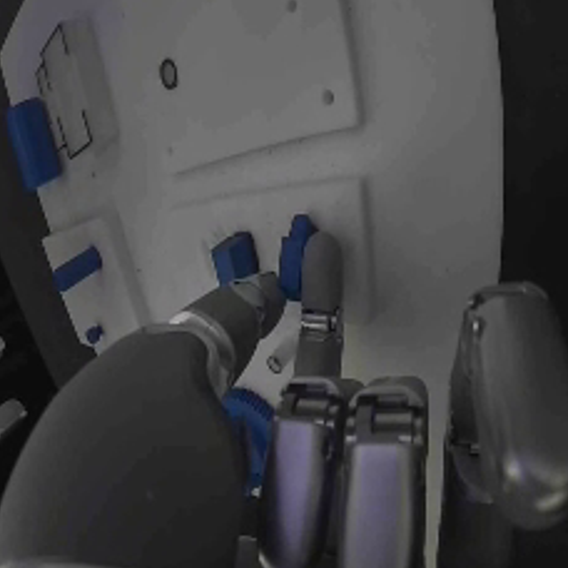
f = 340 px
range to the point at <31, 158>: 8.5 inches
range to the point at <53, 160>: 9.0 inches
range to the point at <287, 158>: 5.6 inches
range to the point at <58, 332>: 16.0 inches
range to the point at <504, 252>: 4.5 inches
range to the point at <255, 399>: 8.3 inches
